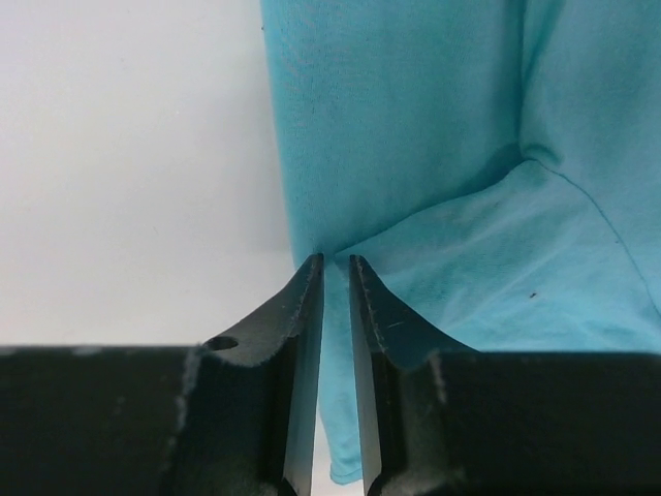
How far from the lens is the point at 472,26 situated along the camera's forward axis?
112 millimetres

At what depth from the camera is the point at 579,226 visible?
0.504ft

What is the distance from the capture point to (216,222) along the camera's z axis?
16.1 cm

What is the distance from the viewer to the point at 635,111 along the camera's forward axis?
124 mm

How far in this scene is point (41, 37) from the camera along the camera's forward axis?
0.117m

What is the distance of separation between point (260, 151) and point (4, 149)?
0.286 feet

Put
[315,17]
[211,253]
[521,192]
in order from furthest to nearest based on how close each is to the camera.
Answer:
[211,253] > [521,192] > [315,17]

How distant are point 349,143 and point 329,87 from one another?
0.019 meters

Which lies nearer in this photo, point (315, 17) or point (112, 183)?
point (315, 17)

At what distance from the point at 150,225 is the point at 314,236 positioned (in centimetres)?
6.6

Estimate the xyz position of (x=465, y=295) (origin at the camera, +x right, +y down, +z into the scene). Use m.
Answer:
(0.055, 0.019, 0.169)

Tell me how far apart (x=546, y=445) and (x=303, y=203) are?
121 mm

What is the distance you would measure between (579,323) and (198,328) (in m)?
0.184

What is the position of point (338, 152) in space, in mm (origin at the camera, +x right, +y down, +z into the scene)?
(1, -33, 136)

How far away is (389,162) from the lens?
5.45 inches

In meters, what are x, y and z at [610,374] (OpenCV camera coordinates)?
(0.025, 0.011, 0.036)

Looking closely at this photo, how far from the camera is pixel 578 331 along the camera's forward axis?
0.630 ft

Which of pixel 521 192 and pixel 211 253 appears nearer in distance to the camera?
pixel 521 192

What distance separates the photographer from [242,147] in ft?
0.464

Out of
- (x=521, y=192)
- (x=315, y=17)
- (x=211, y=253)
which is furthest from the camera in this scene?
(x=211, y=253)

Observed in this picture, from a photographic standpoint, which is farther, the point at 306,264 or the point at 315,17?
the point at 306,264

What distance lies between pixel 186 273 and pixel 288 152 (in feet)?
0.255

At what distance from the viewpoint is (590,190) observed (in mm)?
142
